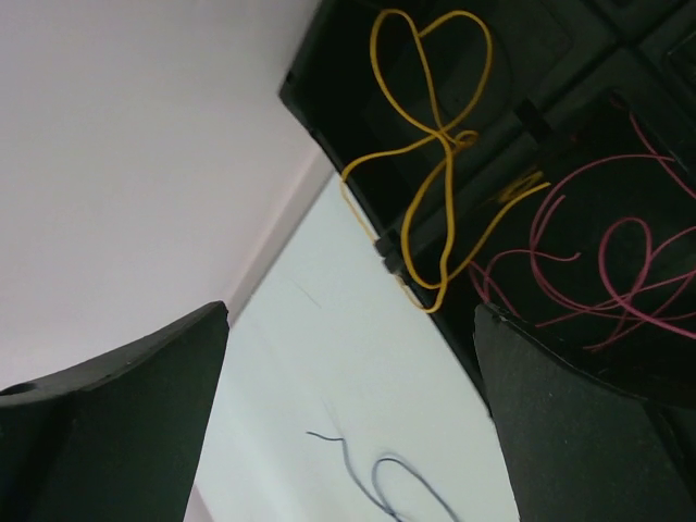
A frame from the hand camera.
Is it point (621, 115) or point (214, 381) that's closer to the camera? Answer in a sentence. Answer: For point (621, 115) versus point (214, 381), closer to the camera is point (214, 381).
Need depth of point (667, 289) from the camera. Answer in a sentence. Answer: The camera sees point (667, 289) at a depth of 20.6 centimeters.
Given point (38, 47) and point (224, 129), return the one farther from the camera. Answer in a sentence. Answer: Measured from the camera, the farther of point (38, 47) and point (224, 129) is point (224, 129).
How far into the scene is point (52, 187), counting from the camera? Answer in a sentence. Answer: Point (52, 187) is at a depth of 24.9 centimeters.
